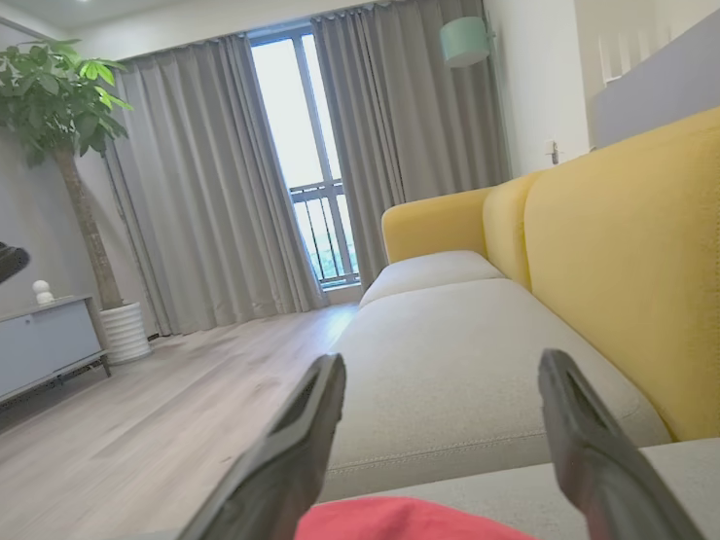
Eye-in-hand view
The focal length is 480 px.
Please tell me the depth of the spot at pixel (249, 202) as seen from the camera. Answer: 12.6 ft from the camera.
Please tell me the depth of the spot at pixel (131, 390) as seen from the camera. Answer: 8.3 ft from the camera.
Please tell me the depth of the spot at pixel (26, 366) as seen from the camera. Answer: 8.0 ft from the camera.
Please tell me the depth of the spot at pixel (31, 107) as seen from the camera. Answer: 9.9 ft from the camera.
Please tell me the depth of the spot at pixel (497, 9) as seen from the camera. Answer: 9.9 ft from the camera.
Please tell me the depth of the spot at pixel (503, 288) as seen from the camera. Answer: 4.3 ft from the camera.
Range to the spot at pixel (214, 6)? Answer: 12.1 ft from the camera.
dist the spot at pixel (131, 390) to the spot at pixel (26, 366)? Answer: ~1.5 ft
